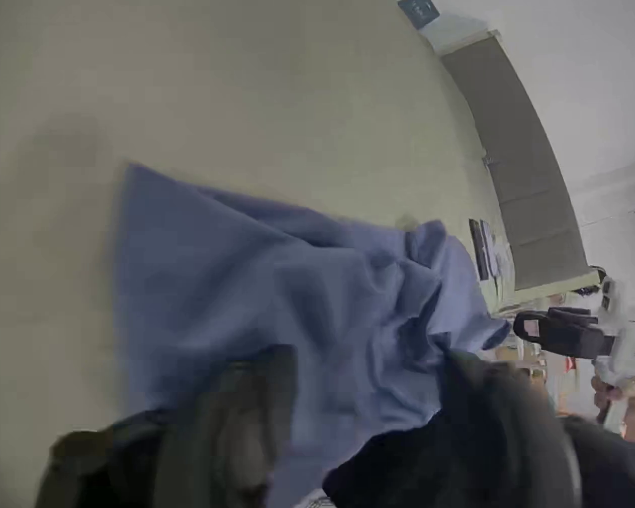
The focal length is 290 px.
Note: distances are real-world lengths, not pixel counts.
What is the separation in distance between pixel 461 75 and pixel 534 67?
70.8 cm

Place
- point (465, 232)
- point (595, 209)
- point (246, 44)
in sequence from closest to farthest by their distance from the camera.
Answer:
point (246, 44) → point (465, 232) → point (595, 209)

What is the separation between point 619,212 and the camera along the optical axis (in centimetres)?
282.0

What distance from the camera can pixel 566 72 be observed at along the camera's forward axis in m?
1.04

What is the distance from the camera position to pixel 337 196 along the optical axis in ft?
0.76

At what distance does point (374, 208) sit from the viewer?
0.891ft

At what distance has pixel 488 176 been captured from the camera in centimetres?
86.8

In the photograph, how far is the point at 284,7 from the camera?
217mm

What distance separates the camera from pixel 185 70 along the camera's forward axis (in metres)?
0.14

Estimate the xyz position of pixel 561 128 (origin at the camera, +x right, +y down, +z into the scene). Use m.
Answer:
(2.041, -1.068, 1.642)

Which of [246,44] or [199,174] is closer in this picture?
[199,174]

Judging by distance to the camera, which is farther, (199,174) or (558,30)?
(558,30)

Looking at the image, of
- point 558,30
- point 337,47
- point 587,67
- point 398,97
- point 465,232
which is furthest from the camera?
point 587,67

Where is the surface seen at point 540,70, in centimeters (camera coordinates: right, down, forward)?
(128.9, -110.9, 109.0)

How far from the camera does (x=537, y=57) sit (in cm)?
99.9

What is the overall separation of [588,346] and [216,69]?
427 mm

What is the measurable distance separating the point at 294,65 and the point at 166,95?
13.4cm

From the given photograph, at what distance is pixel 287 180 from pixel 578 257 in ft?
3.38

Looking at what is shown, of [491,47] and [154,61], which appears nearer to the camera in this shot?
[154,61]

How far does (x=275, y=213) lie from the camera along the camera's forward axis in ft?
0.55

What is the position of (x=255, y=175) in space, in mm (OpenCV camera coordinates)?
(-40, -47, 171)

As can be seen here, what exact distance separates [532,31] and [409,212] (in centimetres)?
150.6

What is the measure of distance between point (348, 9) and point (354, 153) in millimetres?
300
